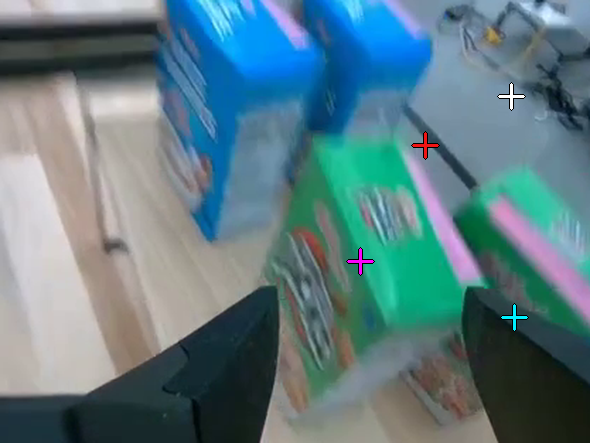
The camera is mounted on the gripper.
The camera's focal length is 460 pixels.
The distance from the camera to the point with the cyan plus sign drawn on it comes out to 83 mm.
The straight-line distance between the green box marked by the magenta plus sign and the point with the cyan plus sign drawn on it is 60 mm.
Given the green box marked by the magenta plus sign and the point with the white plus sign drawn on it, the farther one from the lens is the point with the white plus sign drawn on it.
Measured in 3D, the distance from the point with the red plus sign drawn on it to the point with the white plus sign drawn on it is 799 mm.
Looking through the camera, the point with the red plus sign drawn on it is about 1918 mm away.
